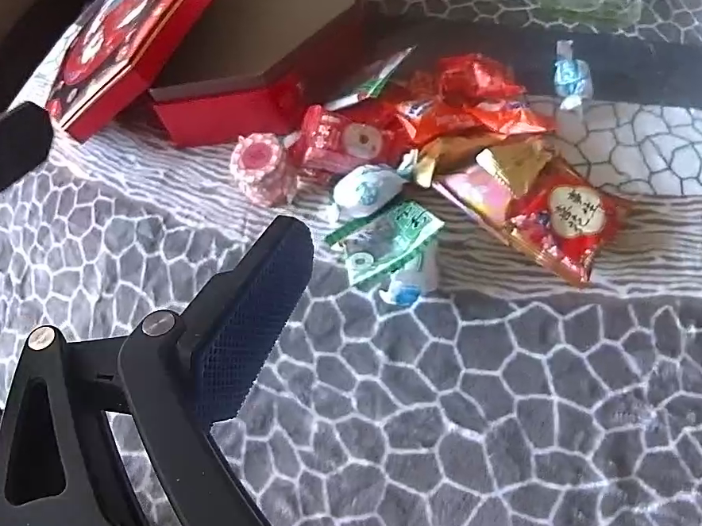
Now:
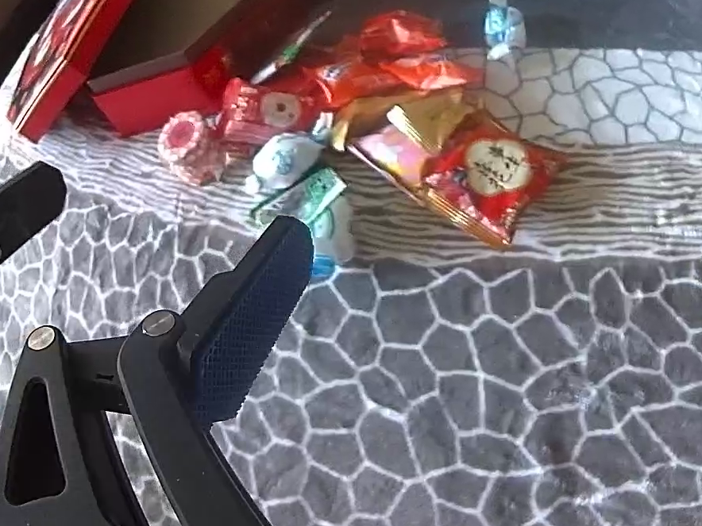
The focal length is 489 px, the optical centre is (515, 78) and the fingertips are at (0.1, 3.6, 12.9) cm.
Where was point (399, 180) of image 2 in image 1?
[485, 218]
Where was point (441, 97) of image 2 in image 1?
[524, 143]
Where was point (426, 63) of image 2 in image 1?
[506, 108]
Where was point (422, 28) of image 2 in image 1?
[500, 74]
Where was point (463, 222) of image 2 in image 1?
[545, 260]
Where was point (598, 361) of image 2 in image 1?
[658, 387]
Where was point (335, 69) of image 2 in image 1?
[418, 106]
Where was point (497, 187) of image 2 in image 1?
[577, 230]
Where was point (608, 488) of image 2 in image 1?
[663, 498]
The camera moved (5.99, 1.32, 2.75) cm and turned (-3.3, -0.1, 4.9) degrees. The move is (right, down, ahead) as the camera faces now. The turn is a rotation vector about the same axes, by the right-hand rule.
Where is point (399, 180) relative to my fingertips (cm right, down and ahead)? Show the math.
Same point in image 1: (485, 218)
Lens distortion: small
With the camera's turn undone = (485, 218) rotated by (3.3, 0.1, -4.9) degrees = (497, 190)
Shift in x = 497 − 399 = 98 px
Pixels from centre = 497 − 515 = -18 px
Depth = (focal length × move right − pixels from centre × move ahead) / shift = (489 × 5.99 − (-18) × 2.75) / 98 = (2929.11 − (-49.5)) / 98 = 2978.61 / 98 = 30.4 cm
Right of the camera ≈ -7.5 cm
Down from the camera ≈ 6.6 cm
From the fingertips = (right, down, depth) − fingertips = (-7.5, 6.6, 30.4) − (0.1, 3.6, 12.9) = (-7.6, 3.0, 17.5) cm
Would the fingertips close on that exact spot? no
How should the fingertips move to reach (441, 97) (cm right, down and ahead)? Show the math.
Same point in image 1: (524, 143)
Lens distortion: small
With the camera's turn undone = (524, 143) rotated by (3.3, 0.1, -4.9) degrees = (529, 114)
Shift in x = 529 − 441 = 88 px
Pixels from centre = 529 − 515 = 14 px
Depth = (focal length × move right − pixels from centre × move ahead) / shift = (489 × 5.99 − 14 × 2.75) / 88 = (2929.11 − 38.5) / 88 = 2890.61 / 88 = 32.8 cm
Right of the camera = (x − centre x) × depth / focal length = (441 − 515) × 32.8 / 489 = -5.0 cm
Down from the camera = (y − centre y) × depth / focal length = (97 − 78) × 32.8 / 489 = 1.3 cm
From the fingertips = (right, down, depth) − fingertips = (-5.0, 1.3, 32.8) − (0.1, 3.6, 12.9) = (-5.1, -2.3, 19.9) cm
Would the fingertips close on that exact spot? no
